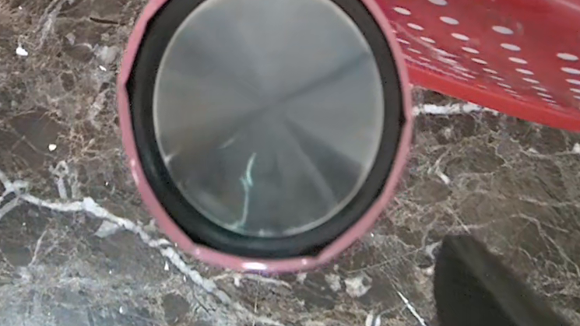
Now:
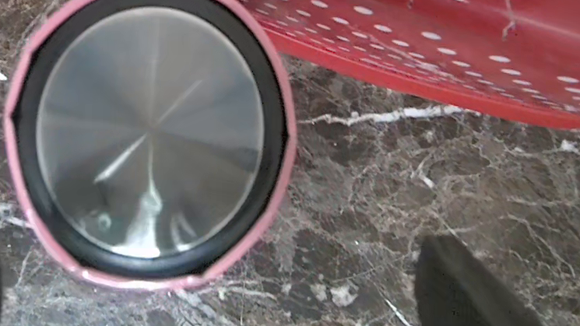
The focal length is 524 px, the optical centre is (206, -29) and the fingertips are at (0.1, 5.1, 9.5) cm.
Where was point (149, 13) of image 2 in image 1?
out of view
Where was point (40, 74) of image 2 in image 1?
[156, 42]
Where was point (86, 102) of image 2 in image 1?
[206, 73]
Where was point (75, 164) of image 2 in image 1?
[192, 135]
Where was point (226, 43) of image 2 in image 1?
[348, 22]
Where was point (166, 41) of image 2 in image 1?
[289, 16]
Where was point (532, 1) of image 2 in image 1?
out of view
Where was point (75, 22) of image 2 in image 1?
out of view
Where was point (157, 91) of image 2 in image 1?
[279, 67]
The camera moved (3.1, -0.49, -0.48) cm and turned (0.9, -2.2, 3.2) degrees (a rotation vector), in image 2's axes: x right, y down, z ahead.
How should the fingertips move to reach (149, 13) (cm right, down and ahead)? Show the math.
In image 1: out of view, so can't triangulate
Depth by eye ≈ 11.8 cm
Right of the camera = (x - centre x) * depth / focal length = (149 - 206) * 11.8 / 524 = -1.3 cm
Down from the camera = (y - centre y) * depth / focal length = (13 - (-29)) * 11.8 / 524 = 0.9 cm
Offset = (right, down, depth) - fingertips = (-1.3, 0.9, 11.8) - (0.1, 5.1, 9.5) = (-1.4, -4.2, 2.3) cm
Between the fingers? no
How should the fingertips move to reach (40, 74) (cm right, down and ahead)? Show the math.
In image 1: (156, 42)
Lens distortion: small
With the camera's turn undone = (156, 42) rotated by (-0.9, 2.2, -3.2) degrees = (180, 52)
Disparity in x = 180 - 40 = 140 px
Pixels from centre = 180 - 206 = -26 px
Depth = (focal length * move right - pixels from centre * move ahead) / disparity = (524 * 3.1 - (-26) * (-0.48)) / 140 = (1624.4 - 12.48) / 140 = 1611.92 / 140 = 11.5 cm
Right of the camera ≈ -3.7 cm
Down from the camera ≈ 2.1 cm
Offset = (right, down, depth) - fingertips = (-3.7, 2.1, 11.5) - (0.1, 5.1, 9.5) = (-3.8, -3.0, 2.0) cm
Between the fingers? no
